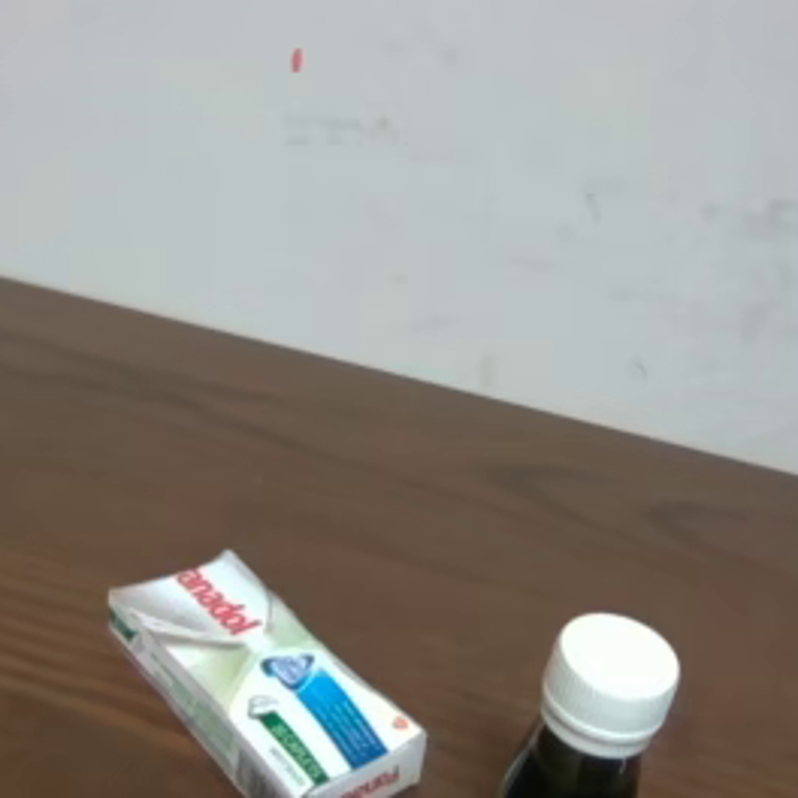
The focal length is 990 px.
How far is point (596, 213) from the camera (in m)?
0.549
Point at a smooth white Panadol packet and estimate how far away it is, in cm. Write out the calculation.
Position in the image: (312, 742)
Opposite edges: (198, 740), (316, 641)
Apparent size = sqrt((316 - 198)^2 + (740 - 641)^2) = 154 px
True size: about 4.9 cm
Distance = focal length * true size / apparent size = 990 * 4.9 / 154 = 31.5 cm
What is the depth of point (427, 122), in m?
0.540
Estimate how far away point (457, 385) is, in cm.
61.4
